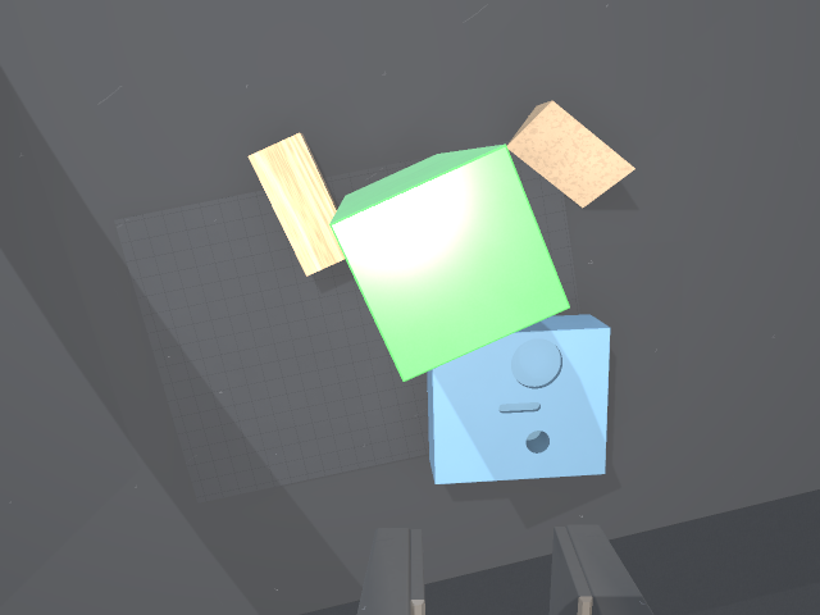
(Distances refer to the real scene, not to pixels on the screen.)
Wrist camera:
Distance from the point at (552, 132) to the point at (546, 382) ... 0.18m
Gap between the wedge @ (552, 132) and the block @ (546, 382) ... 0.08m
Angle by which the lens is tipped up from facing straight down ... 13°
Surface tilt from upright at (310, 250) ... 90°
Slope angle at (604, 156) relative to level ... 48°
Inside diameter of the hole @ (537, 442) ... 0.02m
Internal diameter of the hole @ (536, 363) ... 0.04m
